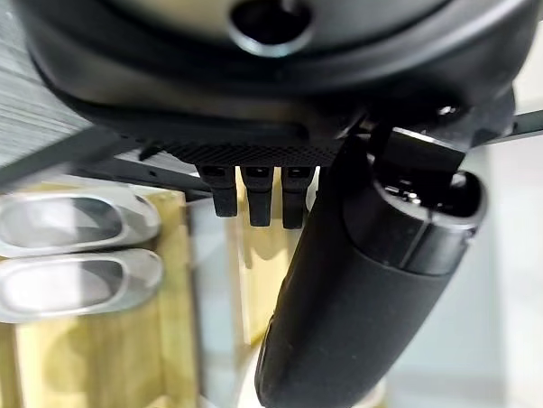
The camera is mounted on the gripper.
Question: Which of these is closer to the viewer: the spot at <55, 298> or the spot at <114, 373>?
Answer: The spot at <55, 298>.

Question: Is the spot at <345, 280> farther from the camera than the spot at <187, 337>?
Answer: No.

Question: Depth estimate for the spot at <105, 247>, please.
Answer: 0.435 metres.

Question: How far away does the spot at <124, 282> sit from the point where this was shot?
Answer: 0.445 metres.

